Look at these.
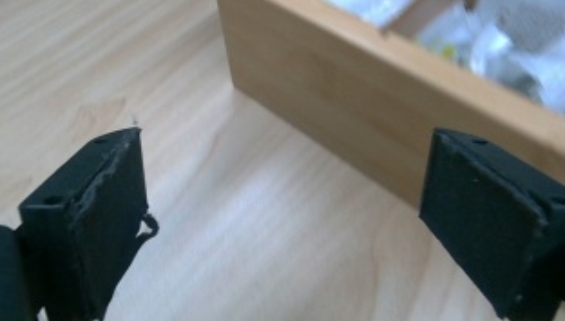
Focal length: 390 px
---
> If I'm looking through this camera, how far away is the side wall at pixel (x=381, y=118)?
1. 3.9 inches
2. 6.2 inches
2.
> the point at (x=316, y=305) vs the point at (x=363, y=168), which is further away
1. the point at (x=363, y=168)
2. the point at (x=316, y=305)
1.
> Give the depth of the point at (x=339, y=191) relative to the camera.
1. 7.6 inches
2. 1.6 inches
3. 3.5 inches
1.
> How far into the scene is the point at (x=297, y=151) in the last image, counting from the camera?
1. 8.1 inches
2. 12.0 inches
1.
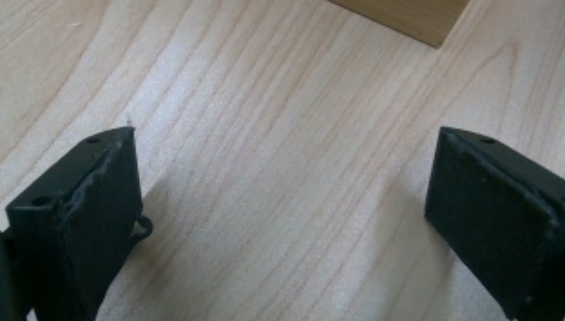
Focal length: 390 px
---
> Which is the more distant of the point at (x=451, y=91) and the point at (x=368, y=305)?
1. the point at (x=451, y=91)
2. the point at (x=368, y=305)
1.
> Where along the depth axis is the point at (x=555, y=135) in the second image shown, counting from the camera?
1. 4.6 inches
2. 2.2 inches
1.
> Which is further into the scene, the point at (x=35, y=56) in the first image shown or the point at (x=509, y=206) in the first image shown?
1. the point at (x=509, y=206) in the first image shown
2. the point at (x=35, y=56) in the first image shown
2.
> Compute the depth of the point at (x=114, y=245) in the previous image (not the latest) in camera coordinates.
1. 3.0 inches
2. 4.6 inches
1.
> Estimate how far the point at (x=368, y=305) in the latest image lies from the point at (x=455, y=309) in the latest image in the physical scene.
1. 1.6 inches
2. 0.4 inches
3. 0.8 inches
3.
